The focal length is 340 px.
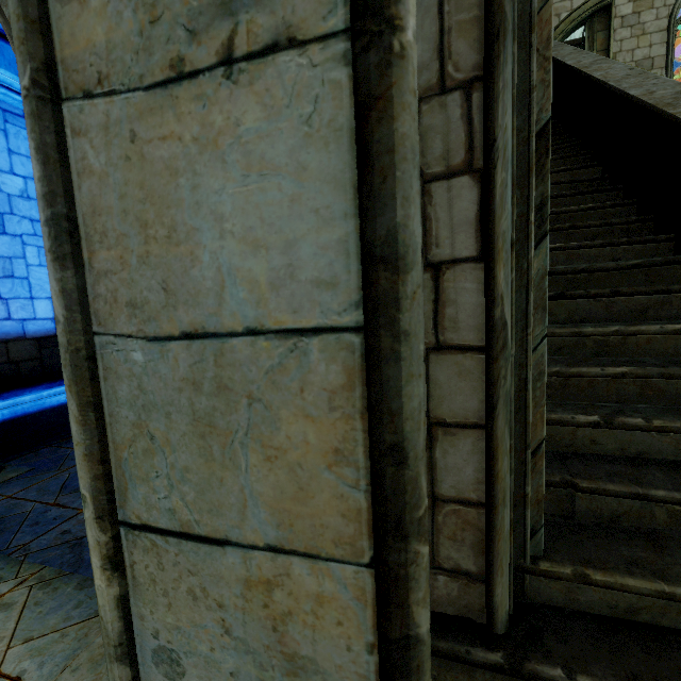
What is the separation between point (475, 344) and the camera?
4.33 feet

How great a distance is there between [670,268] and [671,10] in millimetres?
18102

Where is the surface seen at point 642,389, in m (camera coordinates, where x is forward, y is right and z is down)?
(2.12, 1.87, 0.31)

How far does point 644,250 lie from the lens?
9.87 feet

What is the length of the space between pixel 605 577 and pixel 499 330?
116 cm

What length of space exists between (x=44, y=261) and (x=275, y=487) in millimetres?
7501

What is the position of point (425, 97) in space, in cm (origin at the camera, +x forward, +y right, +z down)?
(127, 32, -91)

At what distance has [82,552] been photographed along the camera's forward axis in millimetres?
2996

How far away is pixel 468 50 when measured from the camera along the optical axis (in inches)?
47.4

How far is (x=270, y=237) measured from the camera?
2.19 feet

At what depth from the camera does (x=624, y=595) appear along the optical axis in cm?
142

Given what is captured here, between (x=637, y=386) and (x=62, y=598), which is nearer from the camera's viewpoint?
(x=637, y=386)

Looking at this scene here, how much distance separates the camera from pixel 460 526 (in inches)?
56.4

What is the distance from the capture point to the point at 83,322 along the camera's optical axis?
2.69 ft

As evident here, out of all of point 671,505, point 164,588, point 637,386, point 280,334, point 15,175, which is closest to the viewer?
point 280,334

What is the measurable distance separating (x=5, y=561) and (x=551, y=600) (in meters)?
4.20

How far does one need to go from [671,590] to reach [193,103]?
2.28 metres

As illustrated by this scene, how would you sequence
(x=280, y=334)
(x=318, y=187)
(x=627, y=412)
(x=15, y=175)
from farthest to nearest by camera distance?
(x=15, y=175), (x=627, y=412), (x=280, y=334), (x=318, y=187)

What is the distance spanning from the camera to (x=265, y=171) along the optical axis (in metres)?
0.65

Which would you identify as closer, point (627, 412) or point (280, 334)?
point (280, 334)

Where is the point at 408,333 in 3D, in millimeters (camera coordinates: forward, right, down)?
(589, 117, -12)

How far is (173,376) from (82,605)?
2.92 metres

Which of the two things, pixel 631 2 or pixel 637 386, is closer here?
pixel 637 386
